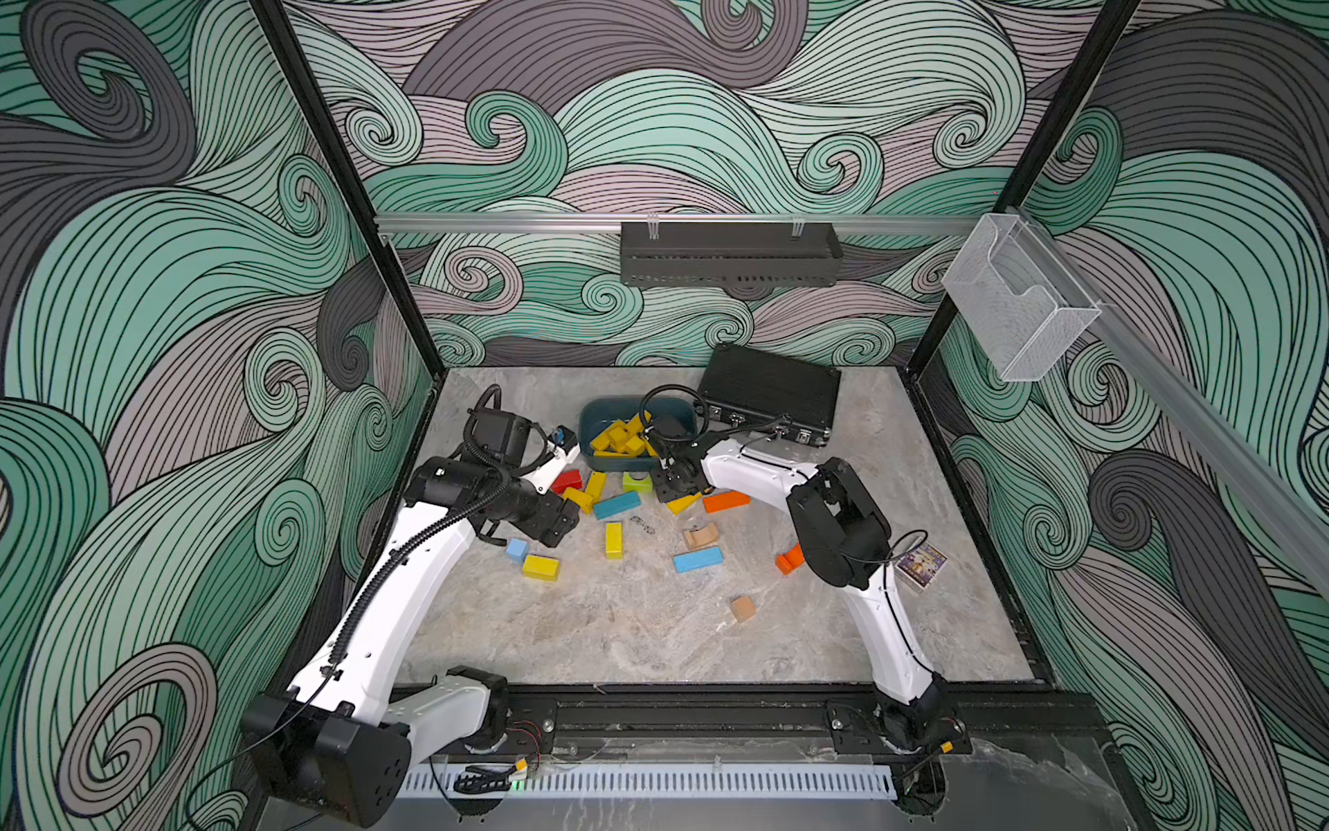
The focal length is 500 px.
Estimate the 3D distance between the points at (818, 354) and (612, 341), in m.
0.51
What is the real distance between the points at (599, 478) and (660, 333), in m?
0.39
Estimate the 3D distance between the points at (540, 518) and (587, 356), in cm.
64.3
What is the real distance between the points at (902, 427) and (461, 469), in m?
0.97
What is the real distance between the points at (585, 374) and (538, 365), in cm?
13.2
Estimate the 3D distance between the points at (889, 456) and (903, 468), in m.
0.04
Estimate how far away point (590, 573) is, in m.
0.91
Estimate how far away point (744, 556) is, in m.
0.93
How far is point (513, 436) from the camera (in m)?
0.60
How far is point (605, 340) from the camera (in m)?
1.22
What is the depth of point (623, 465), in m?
1.05
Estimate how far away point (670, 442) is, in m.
0.82
